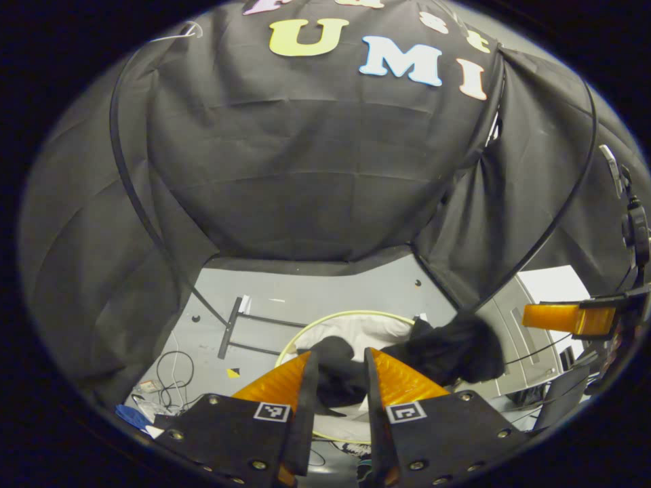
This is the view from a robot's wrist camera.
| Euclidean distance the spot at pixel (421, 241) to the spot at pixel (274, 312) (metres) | 0.972 |
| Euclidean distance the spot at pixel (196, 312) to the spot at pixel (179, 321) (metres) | 0.116 |
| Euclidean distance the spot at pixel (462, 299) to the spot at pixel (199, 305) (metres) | 1.382 |
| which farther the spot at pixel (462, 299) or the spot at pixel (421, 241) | spot at pixel (421, 241) |
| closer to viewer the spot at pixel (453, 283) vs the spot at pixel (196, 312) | spot at pixel (196, 312) |
